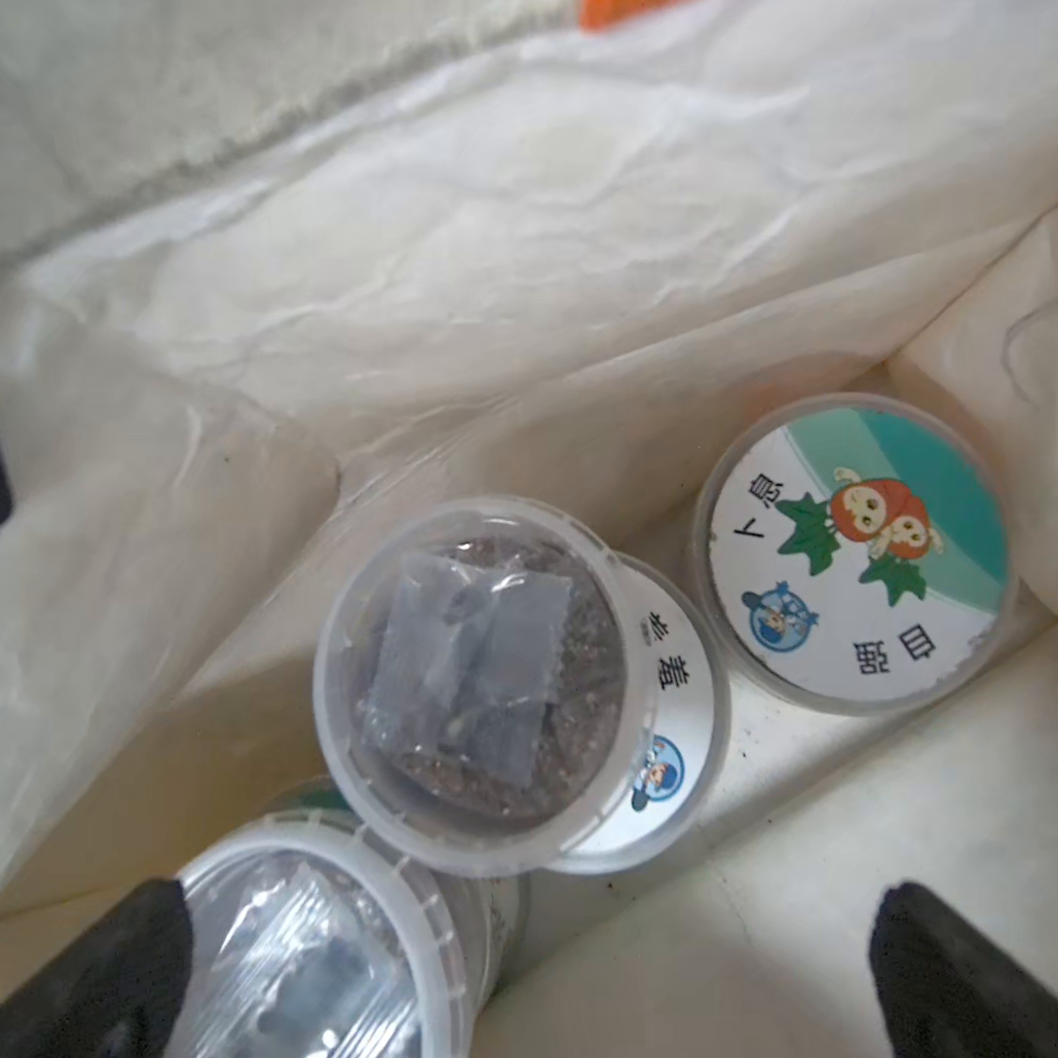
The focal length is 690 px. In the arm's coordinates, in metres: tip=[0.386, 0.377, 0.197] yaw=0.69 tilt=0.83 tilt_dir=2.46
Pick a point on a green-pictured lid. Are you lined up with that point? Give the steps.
Green-pictured lid: at (856, 565)
Going straight down, the gripper lands at: (605, 850)
Gap right in the picture ≈ 0.071 m
Gap up in the picture ≈ 0.067 m
Picture right, in the arm's axes = (cos(yaw), sin(yaw)) = (cos(0.69), sin(0.69)) = (0.771, 0.637)
Picture up, in the arm's axes = (-sin(yaw), cos(yaw)) = (-0.637, 0.771)
Move = gap right · picture right + gap up · picture up = 0.071 · (0.771, 0.637) + 0.067 · (-0.637, 0.771) = (0.012, 0.097) m
Goal = tip + move = (0.386, 0.377) + (0.012, 0.097) = (0.398, 0.474) m
Length of the move = √(0.012² + 0.097²) = 0.098 m
Lined up (within 0.02 m)? 0.098 ≥ 0.02, so no
